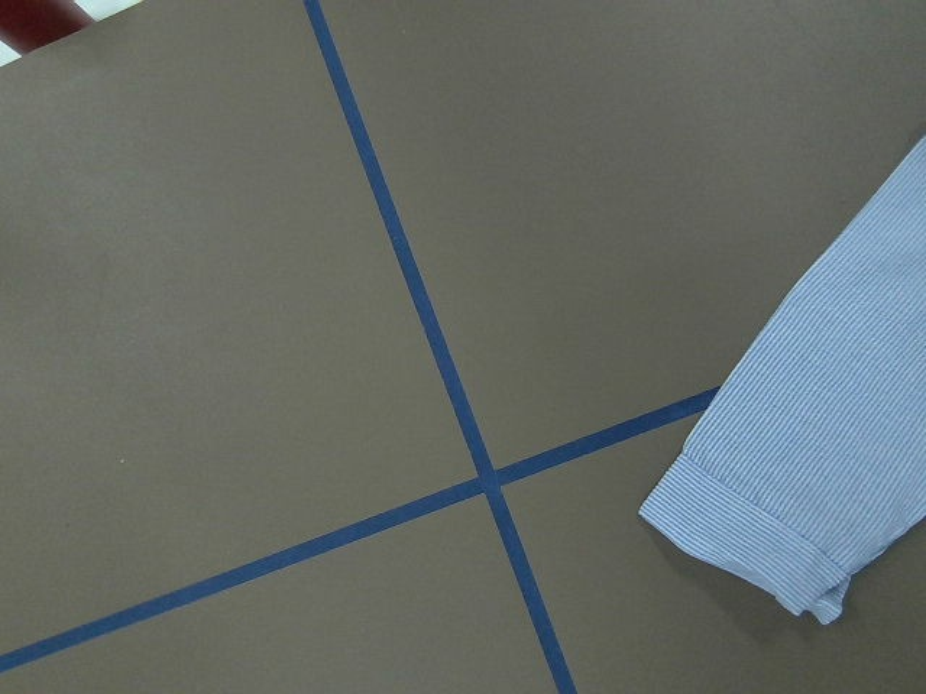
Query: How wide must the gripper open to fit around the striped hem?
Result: Roughly 3.7 cm
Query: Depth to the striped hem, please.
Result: Roughly 37.5 cm
